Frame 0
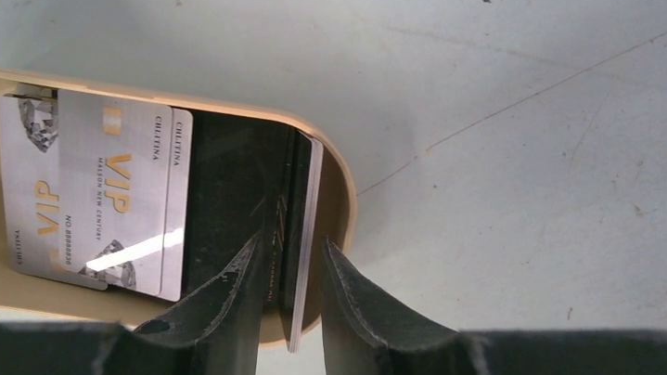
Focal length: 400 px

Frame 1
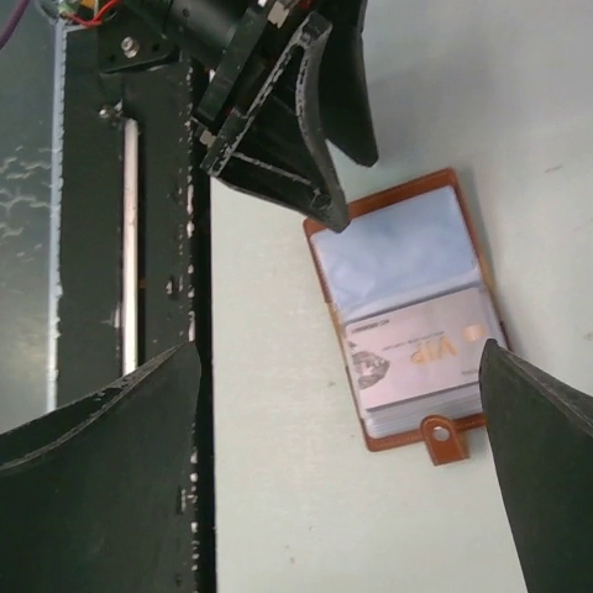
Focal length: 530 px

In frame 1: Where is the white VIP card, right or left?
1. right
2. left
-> 1
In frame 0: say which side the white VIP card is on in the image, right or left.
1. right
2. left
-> 2
